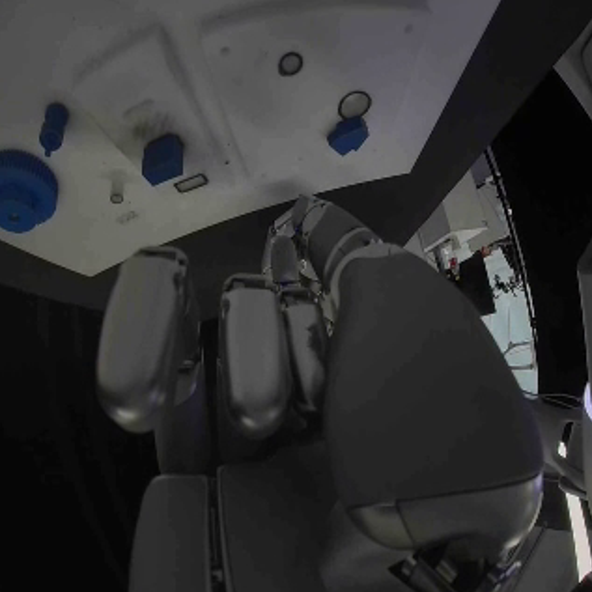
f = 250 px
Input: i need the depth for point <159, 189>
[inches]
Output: ~6.5 inches
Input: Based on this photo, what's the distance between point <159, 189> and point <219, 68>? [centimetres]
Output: ~9.4 centimetres
